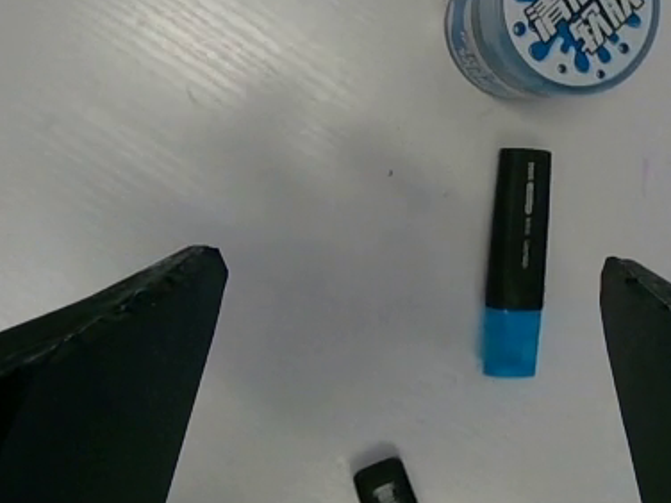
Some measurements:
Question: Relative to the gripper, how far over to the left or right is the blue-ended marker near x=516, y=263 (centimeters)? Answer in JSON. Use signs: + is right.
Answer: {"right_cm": 4.2}

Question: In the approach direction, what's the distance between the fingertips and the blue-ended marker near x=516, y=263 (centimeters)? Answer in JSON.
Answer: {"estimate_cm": 9.3}

